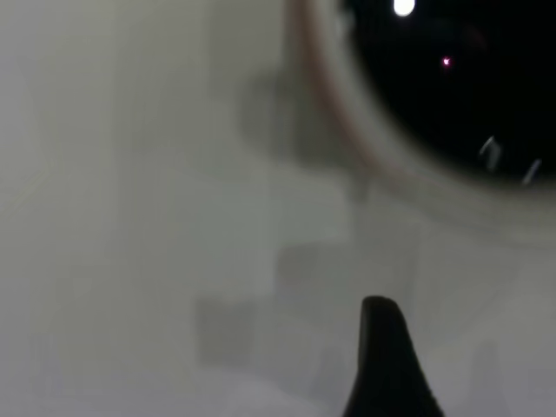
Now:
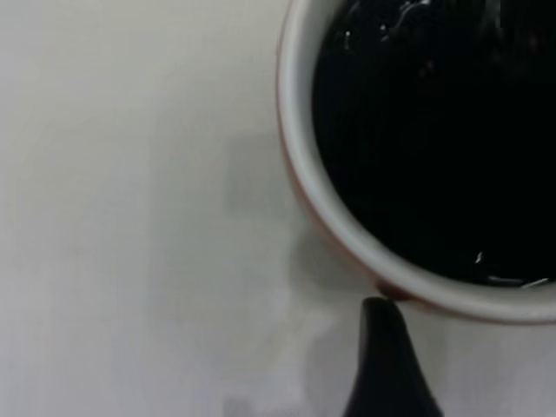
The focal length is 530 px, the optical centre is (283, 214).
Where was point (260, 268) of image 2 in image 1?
out of view
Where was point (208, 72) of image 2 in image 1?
out of view
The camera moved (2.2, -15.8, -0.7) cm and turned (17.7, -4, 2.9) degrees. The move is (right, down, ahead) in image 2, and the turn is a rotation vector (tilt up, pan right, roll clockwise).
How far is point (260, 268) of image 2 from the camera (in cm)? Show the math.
Same point in image 1: out of view, so can't triangulate
Depth ≈ 20.2 cm
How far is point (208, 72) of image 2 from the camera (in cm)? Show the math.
Same point in image 1: out of view, so can't triangulate
Depth ≈ 20.9 cm
